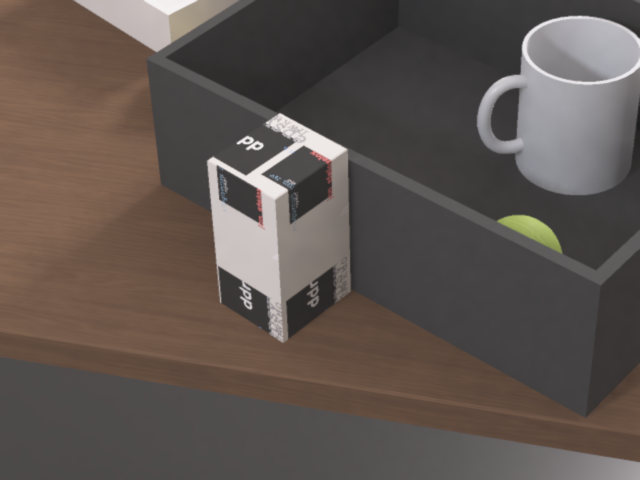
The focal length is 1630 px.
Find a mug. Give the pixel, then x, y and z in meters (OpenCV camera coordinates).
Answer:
[569, 115], at (0.186, -0.093, 1.217)

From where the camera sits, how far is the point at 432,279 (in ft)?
3.685

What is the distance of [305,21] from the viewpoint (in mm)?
1337

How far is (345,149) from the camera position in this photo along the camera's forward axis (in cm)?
110.5

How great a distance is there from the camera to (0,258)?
1231 mm

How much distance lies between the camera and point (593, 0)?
1.284 metres

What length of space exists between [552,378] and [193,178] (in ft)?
1.093

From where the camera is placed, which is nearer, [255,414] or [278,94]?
[278,94]

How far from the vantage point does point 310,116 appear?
1352 mm

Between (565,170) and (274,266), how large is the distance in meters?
0.270

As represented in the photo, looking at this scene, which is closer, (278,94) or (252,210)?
(252,210)

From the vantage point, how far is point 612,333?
1.064 meters

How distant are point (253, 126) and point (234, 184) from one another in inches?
3.53

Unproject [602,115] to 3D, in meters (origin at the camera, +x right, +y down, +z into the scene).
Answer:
(0.211, -0.093, 1.216)

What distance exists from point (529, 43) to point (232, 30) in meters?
0.229

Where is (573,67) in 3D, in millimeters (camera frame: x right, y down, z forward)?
(201, -137, 1293)

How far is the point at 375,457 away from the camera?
1921 mm

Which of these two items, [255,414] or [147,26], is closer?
[147,26]
